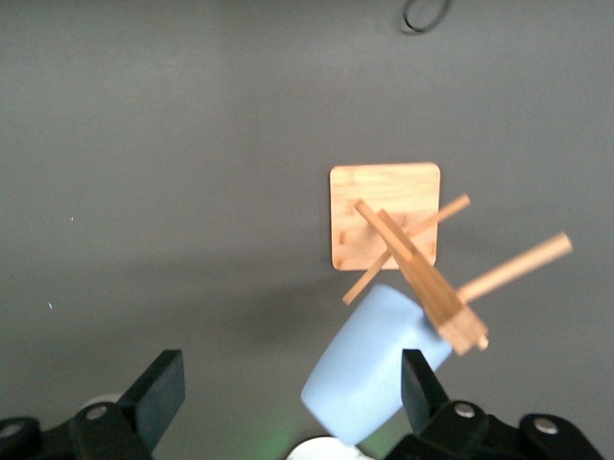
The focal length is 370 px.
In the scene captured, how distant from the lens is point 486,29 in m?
0.50

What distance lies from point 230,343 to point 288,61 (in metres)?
0.45

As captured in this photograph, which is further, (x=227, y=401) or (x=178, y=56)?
(x=227, y=401)

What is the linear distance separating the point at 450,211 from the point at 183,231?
391 millimetres

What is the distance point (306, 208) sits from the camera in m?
0.56

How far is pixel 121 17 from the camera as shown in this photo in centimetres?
50.1

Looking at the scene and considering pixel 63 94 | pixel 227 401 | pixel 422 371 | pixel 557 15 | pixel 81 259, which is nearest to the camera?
pixel 422 371

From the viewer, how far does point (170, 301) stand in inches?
23.94

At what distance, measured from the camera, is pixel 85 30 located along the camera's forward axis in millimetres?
506

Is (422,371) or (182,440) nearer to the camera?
(422,371)

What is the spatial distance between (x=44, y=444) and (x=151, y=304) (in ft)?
1.80

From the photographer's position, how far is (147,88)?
52.4cm

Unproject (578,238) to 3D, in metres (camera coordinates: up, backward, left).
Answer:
(-0.011, -0.572, -0.417)

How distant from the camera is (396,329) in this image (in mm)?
265

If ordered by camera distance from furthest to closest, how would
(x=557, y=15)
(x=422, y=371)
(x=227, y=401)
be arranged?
1. (x=227, y=401)
2. (x=557, y=15)
3. (x=422, y=371)

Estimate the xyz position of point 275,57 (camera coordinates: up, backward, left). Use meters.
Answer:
(0.242, -0.511, 0.047)

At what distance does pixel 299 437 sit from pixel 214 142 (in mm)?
538

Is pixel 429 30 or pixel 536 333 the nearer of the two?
pixel 429 30

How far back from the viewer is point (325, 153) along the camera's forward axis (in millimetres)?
544

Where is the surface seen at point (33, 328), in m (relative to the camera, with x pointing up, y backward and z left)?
(-0.165, -0.624, 0.470)

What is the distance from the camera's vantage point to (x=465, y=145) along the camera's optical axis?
53.8 cm

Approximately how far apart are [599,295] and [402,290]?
1.050ft

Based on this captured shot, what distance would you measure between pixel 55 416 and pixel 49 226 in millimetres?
360
